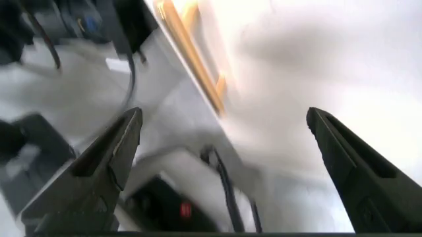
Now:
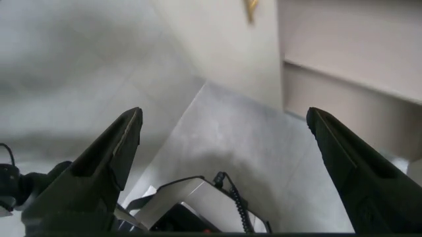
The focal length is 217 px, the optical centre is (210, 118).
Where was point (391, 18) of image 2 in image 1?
out of view
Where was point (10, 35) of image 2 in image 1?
out of view
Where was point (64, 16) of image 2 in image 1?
out of view
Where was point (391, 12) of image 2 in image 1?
out of view
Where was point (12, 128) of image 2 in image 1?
out of view
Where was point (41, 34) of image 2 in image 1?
out of view
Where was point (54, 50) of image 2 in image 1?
out of view
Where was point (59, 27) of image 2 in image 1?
out of view
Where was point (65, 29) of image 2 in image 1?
out of view
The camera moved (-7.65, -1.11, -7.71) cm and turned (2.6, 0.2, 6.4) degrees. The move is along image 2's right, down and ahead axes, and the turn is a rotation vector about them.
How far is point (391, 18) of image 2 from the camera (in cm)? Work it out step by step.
Same point in image 1: out of view, so can't triangulate
Depth ≈ 48.1 cm
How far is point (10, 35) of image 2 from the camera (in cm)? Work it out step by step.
Same point in image 1: out of view, so can't triangulate
Depth ≈ 43.8 cm
